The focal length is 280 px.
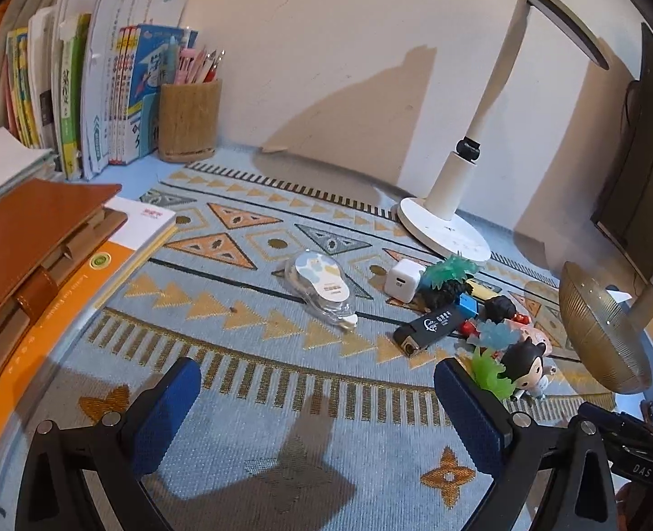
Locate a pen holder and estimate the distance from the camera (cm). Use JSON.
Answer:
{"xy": [189, 121], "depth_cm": 32.1}

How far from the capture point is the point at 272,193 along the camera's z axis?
33.7cm

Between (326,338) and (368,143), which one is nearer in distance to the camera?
(326,338)

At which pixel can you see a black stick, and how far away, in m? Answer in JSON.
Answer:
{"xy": [430, 330], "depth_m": 0.207}

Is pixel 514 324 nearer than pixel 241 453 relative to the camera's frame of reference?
No

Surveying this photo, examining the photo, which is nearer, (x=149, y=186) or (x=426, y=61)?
(x=149, y=186)

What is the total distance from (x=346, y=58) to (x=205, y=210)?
0.308 meters

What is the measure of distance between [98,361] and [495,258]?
0.507 metres

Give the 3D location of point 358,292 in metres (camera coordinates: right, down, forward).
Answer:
(0.028, 0.023, 0.237)

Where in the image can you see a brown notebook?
(15, 257)

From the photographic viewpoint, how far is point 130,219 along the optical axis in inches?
7.74

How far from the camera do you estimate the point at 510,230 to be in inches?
18.85

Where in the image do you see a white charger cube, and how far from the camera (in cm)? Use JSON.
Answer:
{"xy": [404, 280], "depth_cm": 23.0}

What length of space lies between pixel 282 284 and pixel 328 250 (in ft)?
0.235

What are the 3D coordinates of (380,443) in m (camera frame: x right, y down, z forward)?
(0.032, 0.103, 0.136)

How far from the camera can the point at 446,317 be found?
225 millimetres

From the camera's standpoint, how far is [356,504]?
0.104 metres

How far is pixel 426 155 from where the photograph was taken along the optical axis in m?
0.421

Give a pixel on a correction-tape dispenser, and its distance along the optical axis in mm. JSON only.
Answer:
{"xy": [321, 289], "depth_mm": 203}

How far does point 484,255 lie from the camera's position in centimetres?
35.0

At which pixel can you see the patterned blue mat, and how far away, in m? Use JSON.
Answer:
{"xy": [273, 412], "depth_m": 0.136}

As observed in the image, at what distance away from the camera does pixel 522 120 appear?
13.74 inches

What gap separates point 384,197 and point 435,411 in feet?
1.112
